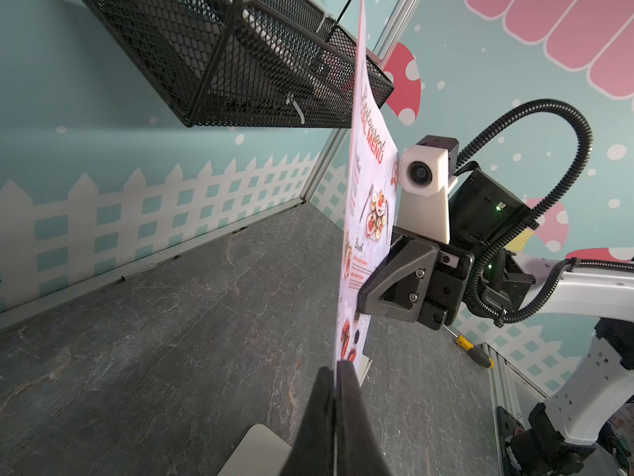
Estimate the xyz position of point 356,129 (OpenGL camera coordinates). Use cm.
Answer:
(1.6, 4.0, -10.2)

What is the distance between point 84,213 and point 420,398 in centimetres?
63.7

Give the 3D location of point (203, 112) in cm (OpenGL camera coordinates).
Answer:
(-7.6, 8.1, -18.5)

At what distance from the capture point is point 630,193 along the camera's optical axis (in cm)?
55.6

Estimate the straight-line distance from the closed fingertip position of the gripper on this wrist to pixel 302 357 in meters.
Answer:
0.41

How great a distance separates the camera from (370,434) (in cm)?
6.5

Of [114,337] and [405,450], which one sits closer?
[114,337]

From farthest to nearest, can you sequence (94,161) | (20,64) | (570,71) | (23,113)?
(570,71) > (94,161) > (23,113) > (20,64)

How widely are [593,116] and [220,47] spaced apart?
792 mm

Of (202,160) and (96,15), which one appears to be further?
(202,160)

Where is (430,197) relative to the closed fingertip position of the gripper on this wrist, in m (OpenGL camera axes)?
(0.097, 0.082, -0.137)

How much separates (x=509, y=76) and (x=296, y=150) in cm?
54.3

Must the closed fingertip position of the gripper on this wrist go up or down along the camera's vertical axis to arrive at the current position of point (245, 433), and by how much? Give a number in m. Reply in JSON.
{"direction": "down", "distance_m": 0.192}

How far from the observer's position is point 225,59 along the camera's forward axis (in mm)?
165

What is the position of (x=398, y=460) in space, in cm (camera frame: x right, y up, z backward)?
(13.4, -33.6, -43.1)

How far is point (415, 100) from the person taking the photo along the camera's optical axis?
70.6 cm

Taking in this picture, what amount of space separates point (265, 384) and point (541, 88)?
81.5cm

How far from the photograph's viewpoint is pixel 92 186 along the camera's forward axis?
348mm

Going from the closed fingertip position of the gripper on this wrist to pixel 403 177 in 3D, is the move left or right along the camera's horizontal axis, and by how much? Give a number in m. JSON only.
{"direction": "right", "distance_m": 0.068}

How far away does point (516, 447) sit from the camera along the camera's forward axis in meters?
0.53

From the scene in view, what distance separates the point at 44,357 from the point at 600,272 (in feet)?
2.22

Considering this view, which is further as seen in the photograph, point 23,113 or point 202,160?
point 202,160

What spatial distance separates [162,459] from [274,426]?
134 mm

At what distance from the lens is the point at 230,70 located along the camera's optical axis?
0.18 m

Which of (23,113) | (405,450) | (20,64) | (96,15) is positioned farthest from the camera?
(405,450)

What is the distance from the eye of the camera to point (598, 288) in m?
0.30

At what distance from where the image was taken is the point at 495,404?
2.083 feet
